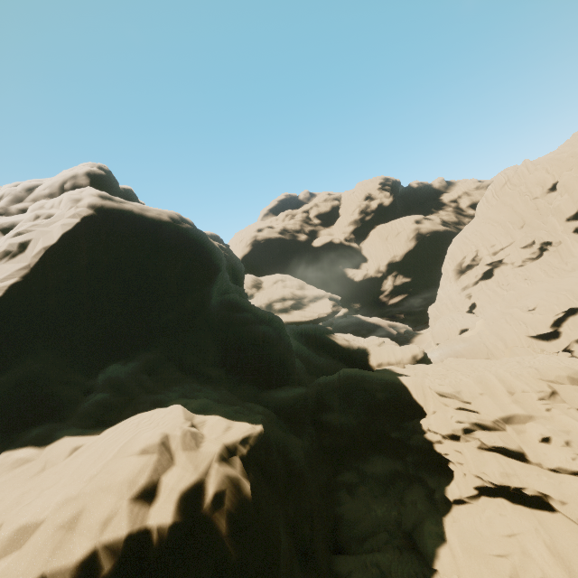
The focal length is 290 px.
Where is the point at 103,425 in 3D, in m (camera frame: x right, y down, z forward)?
(-7.21, 5.32, 11.23)

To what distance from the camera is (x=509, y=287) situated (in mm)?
57000

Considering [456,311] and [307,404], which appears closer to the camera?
[307,404]

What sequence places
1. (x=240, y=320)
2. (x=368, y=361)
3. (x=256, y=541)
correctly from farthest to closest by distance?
(x=368, y=361) → (x=240, y=320) → (x=256, y=541)

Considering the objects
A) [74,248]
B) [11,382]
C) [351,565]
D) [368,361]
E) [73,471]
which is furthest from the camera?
[368,361]

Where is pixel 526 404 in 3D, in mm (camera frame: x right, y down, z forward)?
(10715, 5205, 13062)

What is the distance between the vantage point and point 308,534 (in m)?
10.3

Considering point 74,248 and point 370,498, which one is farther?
point 74,248

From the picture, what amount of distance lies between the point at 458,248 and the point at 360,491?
221 feet

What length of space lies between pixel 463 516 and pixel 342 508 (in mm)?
5046

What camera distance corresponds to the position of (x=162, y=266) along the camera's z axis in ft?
66.9

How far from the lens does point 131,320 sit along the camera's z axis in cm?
1850

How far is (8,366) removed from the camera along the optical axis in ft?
41.3

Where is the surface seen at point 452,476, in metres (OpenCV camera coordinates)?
(6.89, 7.88, 12.16)

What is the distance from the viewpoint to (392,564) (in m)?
10.0

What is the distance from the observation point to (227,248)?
180ft

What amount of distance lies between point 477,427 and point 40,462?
1629 centimetres

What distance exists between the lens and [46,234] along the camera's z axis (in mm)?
17797

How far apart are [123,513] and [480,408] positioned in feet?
46.2

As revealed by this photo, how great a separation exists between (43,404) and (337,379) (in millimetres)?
16999

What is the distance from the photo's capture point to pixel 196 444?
9211 mm

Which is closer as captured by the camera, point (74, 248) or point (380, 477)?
point (380, 477)

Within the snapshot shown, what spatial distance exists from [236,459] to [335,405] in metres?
11.4
